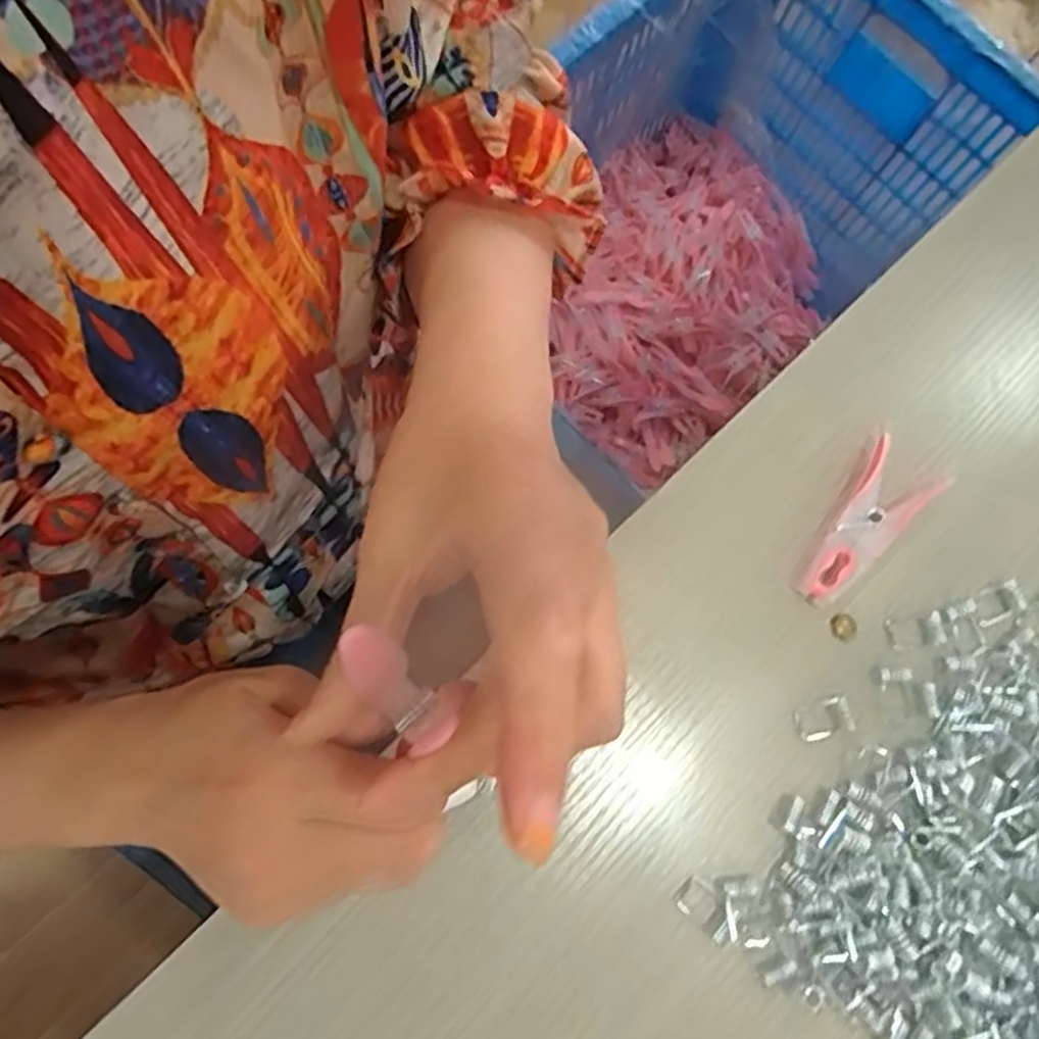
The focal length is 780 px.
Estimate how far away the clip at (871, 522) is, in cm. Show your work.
Opposite edges: (888, 454), (794, 583)
Physical span ~ 6.8 cm
Apparent span = sqrt((888 - 794)**2 + (583 - 454)**2) = 160 px
Distance from the camera = focal length * physical span / apparent span = 780 * 6.8 / 160 = 33.1 cm
